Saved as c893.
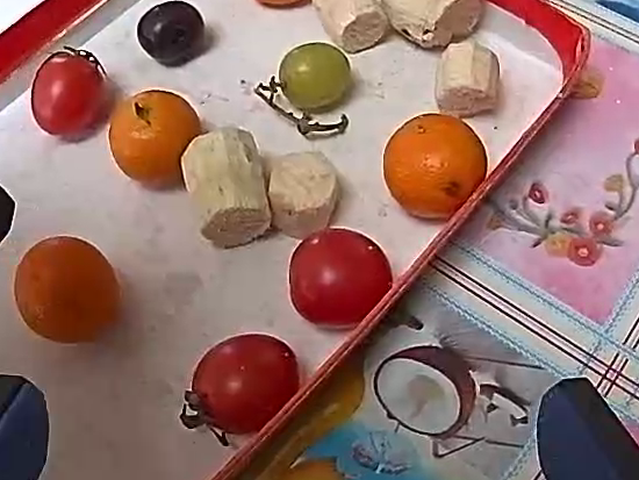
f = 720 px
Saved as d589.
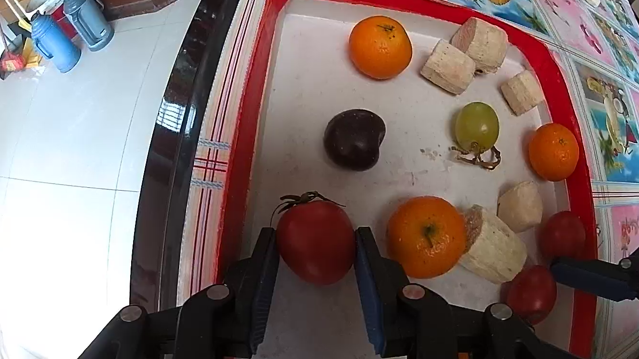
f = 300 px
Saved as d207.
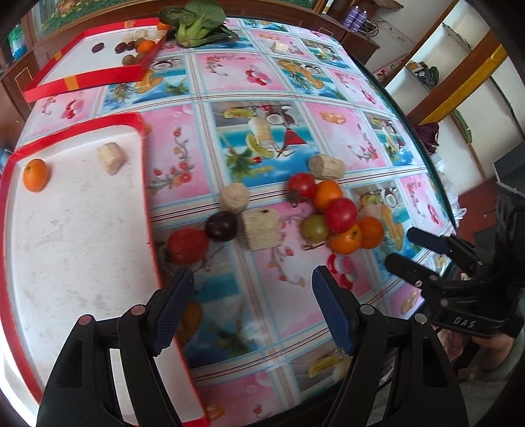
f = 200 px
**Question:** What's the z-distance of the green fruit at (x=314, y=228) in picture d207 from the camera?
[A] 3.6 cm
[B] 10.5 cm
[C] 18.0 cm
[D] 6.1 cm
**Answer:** [C]

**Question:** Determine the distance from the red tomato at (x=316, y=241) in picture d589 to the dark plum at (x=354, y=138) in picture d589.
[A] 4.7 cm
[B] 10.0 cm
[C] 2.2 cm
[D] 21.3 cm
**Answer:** [A]

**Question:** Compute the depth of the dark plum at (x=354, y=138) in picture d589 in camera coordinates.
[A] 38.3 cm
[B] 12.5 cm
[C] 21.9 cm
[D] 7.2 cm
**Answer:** [B]

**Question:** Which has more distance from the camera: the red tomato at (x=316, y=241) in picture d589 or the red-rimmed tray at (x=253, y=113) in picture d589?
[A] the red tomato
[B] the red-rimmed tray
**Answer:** [B]

